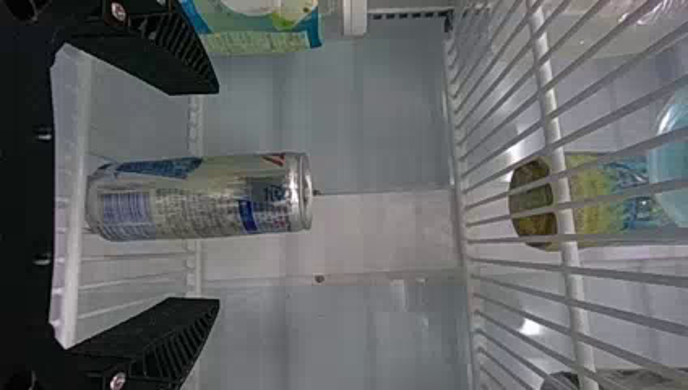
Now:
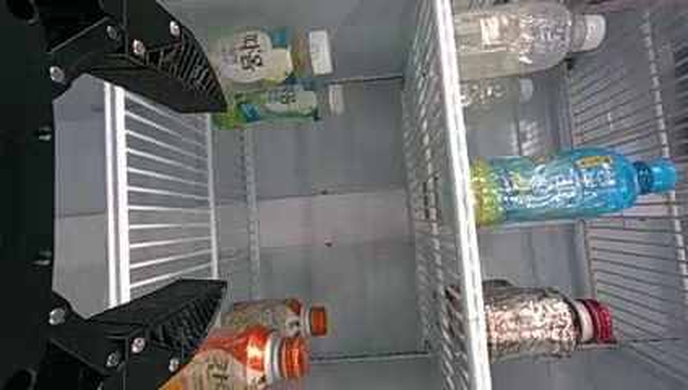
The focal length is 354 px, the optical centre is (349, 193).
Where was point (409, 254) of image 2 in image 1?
[455, 299]
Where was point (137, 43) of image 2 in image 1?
moved
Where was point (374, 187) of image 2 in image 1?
[397, 187]
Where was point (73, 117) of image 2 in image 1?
out of view
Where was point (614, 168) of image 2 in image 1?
out of view
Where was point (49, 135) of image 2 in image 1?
on the gripper
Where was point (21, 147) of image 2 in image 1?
on the gripper
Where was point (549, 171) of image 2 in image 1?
out of view
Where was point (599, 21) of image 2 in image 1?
out of view
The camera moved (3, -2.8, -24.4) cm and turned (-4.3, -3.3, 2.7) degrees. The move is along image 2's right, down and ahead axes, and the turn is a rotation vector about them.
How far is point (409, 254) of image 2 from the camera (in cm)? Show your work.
Match in image 1: (455, 299)
Lens distortion: small
Without the rotation = (455, 299) rotated by (4.3, 3.3, -2.7) degrees = (480, 267)
Parallax in x = 480 - 409 = 71 px
Pixels from centre = 480 - 349 = 131 px
Depth = (focal length * move right - pixels from centre * move ahead) / parallax = (354 * 3 - 131 * (-24.4)) / 71 = (1062 - (-3196.4)) / 71 = 4258.4 / 71 = 60.0 cm
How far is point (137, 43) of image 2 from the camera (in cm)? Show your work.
Match in image 1: it moved, so can't triangulate
Depth by eye ~ 12.3 cm
